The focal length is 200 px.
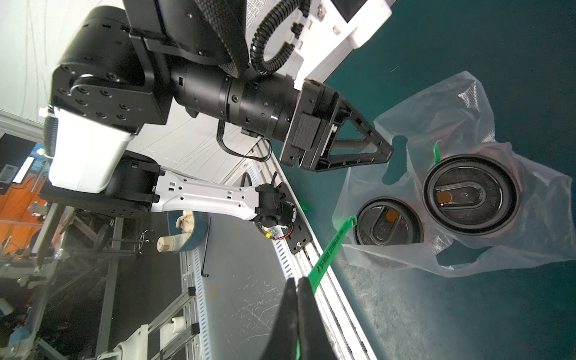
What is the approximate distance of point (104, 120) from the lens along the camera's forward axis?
0.19 meters

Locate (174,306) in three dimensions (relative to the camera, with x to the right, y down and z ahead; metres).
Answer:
(-0.441, 0.453, 0.754)

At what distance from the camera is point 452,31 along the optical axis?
47.9 centimetres

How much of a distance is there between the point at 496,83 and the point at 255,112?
1.640 feet

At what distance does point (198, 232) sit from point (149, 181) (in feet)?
1.63

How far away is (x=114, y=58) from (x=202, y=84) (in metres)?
0.07

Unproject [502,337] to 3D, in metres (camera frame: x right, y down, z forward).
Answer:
(0.310, 0.222, 0.297)

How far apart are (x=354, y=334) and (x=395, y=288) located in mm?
119

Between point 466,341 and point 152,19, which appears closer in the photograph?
point 152,19

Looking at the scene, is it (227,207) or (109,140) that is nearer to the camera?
(109,140)

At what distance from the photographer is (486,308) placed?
31.5 centimetres

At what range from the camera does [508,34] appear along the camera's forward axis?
1.346 feet

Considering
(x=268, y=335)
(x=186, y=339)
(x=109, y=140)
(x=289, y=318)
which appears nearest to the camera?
(x=289, y=318)

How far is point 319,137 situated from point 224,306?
64.5cm

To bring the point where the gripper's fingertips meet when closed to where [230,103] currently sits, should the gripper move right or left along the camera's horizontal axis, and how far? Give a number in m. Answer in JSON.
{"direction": "left", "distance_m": 0.057}

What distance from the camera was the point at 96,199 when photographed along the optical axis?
28.0 centimetres

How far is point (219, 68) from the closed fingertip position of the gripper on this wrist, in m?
0.17

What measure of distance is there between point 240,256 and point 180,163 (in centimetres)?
37.9

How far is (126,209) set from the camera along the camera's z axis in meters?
0.31

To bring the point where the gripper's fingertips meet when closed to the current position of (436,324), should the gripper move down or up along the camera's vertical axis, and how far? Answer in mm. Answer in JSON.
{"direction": "down", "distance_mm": 184}

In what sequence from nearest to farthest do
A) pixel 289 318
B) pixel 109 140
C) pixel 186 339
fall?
1. pixel 289 318
2. pixel 109 140
3. pixel 186 339

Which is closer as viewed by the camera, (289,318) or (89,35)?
(289,318)

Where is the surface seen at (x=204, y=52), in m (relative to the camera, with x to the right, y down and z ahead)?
(-0.066, -0.087, 0.153)

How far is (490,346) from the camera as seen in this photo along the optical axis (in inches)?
11.85

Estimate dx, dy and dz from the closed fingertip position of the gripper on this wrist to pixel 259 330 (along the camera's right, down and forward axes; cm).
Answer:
(-8.5, 32.6, 43.3)

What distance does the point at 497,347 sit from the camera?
11.67 inches

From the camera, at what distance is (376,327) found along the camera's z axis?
15.22 inches
